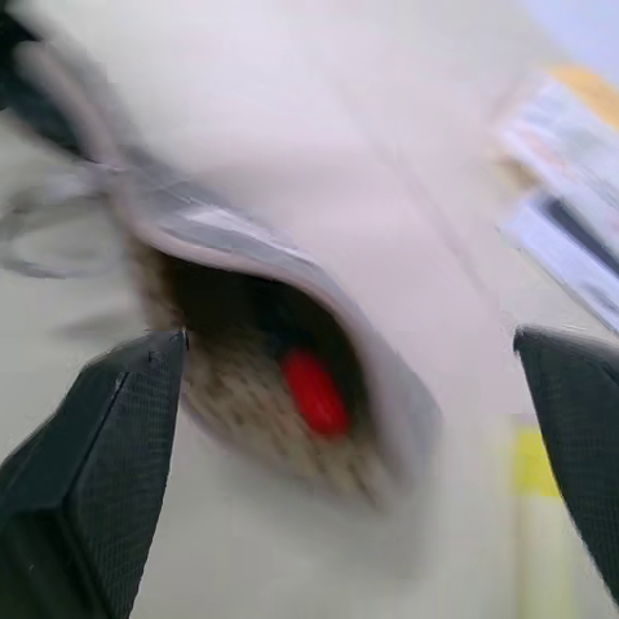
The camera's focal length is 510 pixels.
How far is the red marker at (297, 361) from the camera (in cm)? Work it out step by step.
Actual size: about 1.5 cm
Opposite edges: (280, 369), (313, 354)
Apparent size = sqrt((313 - 280)^2 + (369 - 354)^2) = 36 px
Depth = focal length * actual size / apparent size = 510 * 1.5 / 36 = 21.2 cm
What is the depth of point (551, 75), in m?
0.361
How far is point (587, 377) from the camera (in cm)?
7.8
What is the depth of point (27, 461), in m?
0.061
